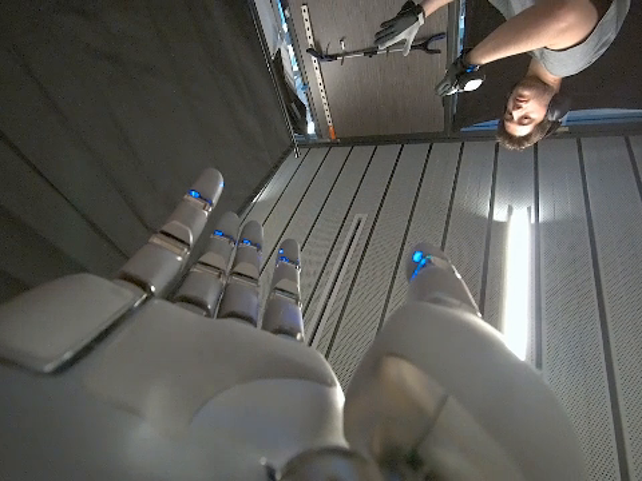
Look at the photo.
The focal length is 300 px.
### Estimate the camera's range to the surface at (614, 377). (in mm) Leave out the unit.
1108

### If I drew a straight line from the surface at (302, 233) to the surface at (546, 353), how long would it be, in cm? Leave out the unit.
126.7

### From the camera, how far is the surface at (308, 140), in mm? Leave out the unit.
2318

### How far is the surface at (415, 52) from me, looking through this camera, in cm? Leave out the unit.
167.5

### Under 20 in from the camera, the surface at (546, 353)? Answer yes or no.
no

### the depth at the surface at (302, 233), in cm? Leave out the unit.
189.1

